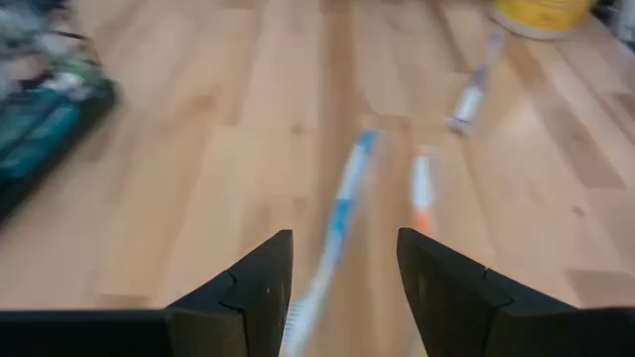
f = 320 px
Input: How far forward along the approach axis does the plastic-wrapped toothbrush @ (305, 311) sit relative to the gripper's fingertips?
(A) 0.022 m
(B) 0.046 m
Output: B
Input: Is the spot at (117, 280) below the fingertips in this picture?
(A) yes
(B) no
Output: A
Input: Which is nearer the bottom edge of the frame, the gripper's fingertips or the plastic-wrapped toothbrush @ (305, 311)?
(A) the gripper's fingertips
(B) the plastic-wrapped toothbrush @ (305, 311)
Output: B
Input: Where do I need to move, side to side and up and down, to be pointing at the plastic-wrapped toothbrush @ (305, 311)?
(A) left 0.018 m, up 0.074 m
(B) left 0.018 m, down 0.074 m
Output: B
